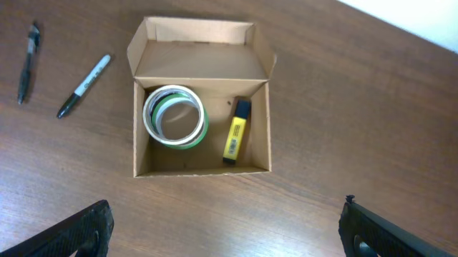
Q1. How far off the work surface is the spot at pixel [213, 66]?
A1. Roughly 75 mm

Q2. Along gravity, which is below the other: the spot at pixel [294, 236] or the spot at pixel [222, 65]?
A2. The spot at pixel [294, 236]

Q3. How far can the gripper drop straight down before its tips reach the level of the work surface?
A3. Roughly 334 mm

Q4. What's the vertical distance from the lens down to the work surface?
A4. Roughly 430 mm

